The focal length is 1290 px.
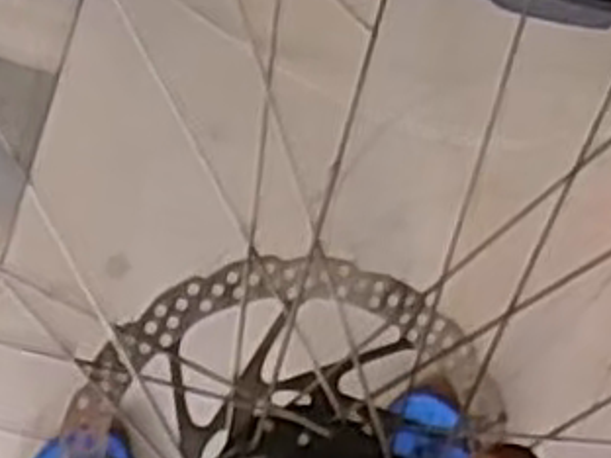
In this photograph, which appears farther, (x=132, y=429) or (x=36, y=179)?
(x=36, y=179)

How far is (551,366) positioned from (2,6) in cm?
55.7

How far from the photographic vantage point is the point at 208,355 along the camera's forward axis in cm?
49.8

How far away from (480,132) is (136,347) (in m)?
0.671

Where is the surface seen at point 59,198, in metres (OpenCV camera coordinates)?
(-0.202, -0.025, 1.099)

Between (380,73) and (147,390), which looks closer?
(147,390)

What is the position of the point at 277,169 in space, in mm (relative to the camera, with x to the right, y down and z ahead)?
(-23, -50, 1078)

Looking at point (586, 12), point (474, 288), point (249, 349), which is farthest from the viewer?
point (474, 288)

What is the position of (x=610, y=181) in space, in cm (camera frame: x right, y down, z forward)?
(26.7, -4.2, 111.2)

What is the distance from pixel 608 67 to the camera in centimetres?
112.2

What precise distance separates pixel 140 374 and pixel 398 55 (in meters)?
0.673

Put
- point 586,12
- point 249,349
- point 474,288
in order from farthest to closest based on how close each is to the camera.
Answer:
point 474,288 → point 586,12 → point 249,349

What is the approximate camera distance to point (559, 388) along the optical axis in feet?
3.755

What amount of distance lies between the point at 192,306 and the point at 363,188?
60.0 centimetres

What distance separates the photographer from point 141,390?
1.630ft

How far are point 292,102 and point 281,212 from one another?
0.300 feet

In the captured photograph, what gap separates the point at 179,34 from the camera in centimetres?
107.9

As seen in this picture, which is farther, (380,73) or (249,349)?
(380,73)

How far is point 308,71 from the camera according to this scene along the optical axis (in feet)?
3.476

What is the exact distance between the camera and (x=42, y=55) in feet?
3.560

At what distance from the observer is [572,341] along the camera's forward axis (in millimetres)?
1134

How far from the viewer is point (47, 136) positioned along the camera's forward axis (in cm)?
109.4

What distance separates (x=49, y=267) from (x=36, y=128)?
0.380 ft
